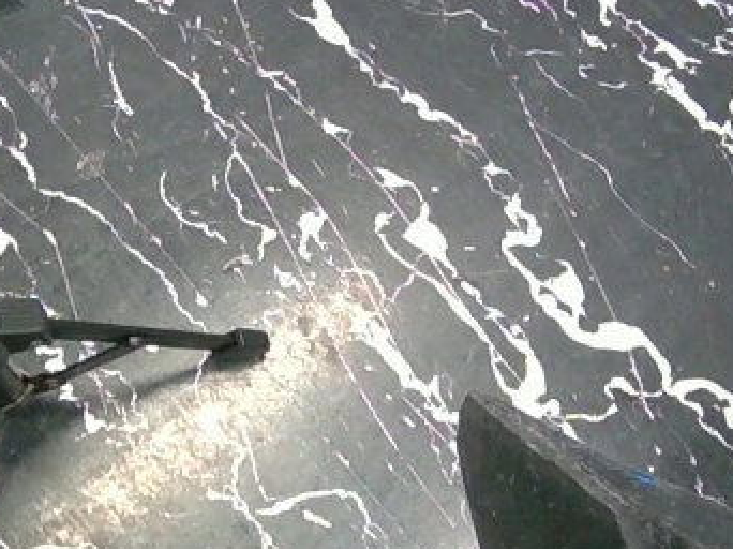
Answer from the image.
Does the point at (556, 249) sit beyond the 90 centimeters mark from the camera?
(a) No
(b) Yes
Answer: a
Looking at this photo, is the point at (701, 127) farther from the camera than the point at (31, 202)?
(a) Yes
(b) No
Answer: a
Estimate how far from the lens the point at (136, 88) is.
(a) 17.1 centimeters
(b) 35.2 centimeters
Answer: b
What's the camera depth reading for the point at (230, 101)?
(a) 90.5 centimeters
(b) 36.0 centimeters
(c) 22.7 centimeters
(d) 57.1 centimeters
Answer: b
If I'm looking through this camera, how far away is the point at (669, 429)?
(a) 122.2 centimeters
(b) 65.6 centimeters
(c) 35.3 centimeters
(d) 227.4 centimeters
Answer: c
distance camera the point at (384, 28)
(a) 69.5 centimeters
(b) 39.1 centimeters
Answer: b
